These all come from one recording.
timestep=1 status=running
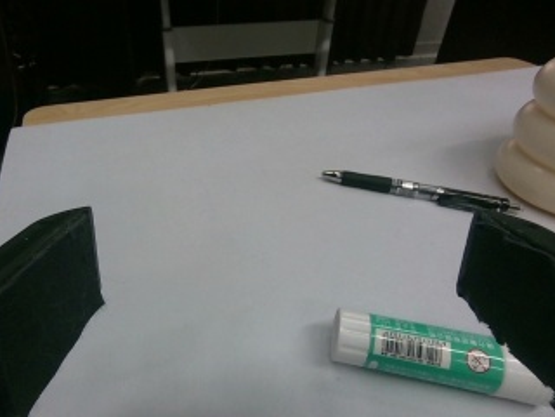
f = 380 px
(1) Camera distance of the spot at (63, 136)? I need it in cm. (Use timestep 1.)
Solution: Roughly 33.9 cm.
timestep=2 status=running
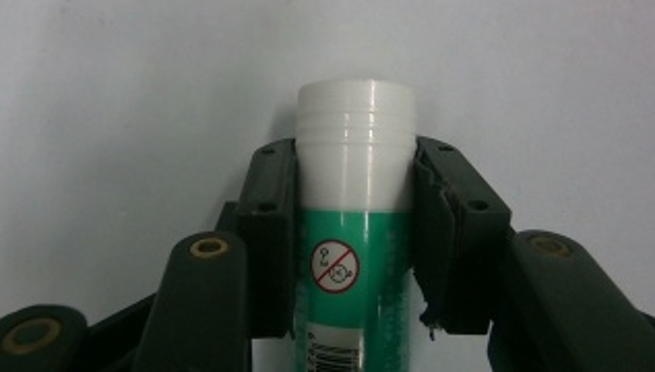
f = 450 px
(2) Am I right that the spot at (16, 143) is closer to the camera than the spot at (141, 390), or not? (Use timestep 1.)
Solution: No.
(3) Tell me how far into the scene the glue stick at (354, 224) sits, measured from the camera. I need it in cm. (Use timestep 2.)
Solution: Roughly 8.2 cm.
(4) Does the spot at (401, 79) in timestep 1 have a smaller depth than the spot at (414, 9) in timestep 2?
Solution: No.
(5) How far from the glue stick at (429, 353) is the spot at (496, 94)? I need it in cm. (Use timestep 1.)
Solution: Roughly 44.5 cm.
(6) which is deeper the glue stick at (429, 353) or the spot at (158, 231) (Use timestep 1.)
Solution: The spot at (158, 231).
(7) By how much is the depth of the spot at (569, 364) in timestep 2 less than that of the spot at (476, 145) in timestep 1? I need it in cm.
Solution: 33.5 cm.
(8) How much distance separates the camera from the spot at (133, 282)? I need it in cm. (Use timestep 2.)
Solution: Roughly 11.0 cm.
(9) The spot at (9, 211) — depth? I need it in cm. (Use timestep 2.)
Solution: Roughly 10.9 cm.
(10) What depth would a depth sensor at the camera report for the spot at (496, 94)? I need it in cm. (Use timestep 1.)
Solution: Roughly 50.5 cm.
